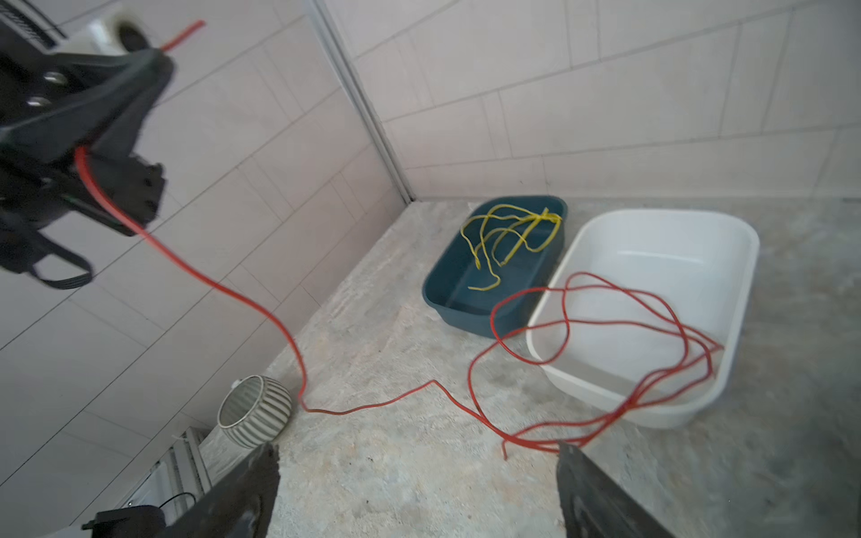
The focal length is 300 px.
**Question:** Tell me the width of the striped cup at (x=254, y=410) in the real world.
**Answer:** 4.5 in

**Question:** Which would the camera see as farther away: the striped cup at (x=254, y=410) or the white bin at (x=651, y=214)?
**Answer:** the striped cup

